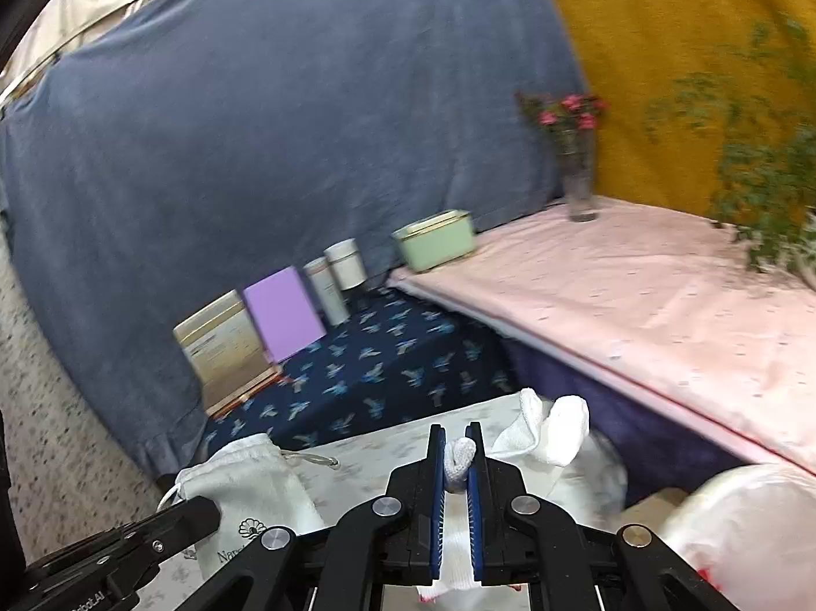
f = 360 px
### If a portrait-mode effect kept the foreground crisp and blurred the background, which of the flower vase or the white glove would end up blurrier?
The flower vase

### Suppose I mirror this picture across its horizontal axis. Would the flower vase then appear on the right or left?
Right

